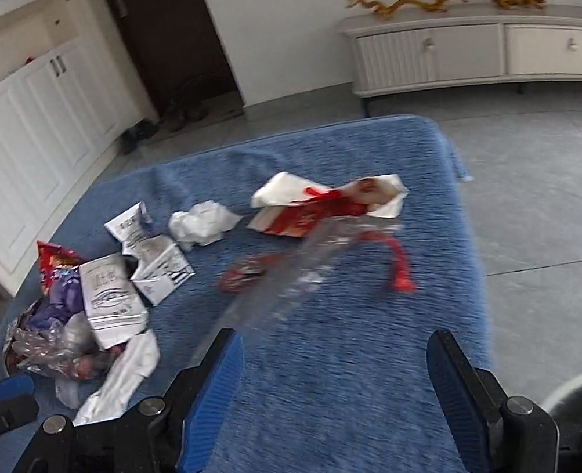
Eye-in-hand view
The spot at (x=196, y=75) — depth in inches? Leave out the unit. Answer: 88.6
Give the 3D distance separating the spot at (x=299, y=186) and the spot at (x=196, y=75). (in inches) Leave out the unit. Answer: 90.7
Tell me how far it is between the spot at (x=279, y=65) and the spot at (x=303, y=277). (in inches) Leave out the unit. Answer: 63.2
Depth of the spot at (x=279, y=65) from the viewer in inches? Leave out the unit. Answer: 61.9
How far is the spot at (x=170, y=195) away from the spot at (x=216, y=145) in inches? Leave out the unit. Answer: 53.2
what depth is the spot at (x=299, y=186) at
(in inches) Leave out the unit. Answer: 12.8
